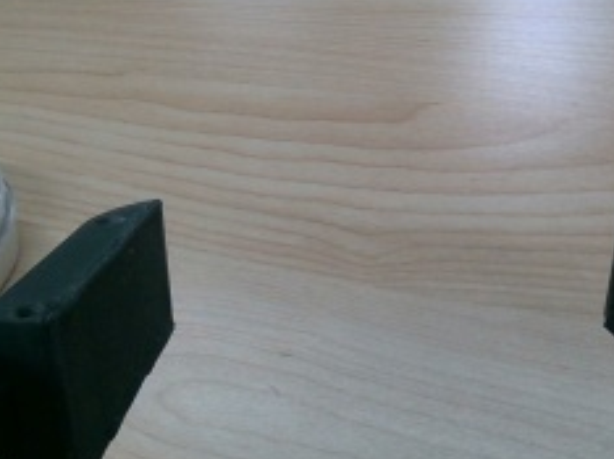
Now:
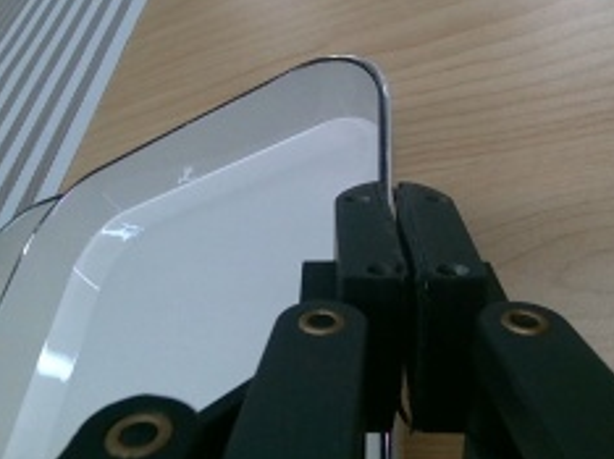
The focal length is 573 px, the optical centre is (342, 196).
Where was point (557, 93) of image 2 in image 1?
[268, 211]
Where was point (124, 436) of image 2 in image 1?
on the gripper
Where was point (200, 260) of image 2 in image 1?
out of view
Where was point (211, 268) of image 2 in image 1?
out of view
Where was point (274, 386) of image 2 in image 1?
on the gripper
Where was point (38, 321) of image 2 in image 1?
out of view
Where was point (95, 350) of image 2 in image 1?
out of view
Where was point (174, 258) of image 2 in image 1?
out of view
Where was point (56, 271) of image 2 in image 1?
out of view
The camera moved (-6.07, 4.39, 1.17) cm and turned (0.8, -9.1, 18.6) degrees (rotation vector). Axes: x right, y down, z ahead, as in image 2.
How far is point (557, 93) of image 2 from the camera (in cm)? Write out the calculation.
In image 1: (268, 211)
Lens distortion: small
Without the rotation = (268, 211) rotated by (-0.8, 9.1, -18.6) degrees = (368, 227)
Disparity in x = 368 - 557 = -189 px
Pixels from centre = 368 - 342 = 26 px
Depth = (focal length · move right - pixels from centre · move ahead) / disparity = (573 · (-6.07) - 26 · 1.17) / (-189) = (-3478.11 - 30.42) / (-189) = -3508.53 / (-189) = 18.6 cm
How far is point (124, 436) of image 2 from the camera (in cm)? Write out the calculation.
In image 1: it moves with the camera, so can't triangulate
Depth ≈ 5.5 cm
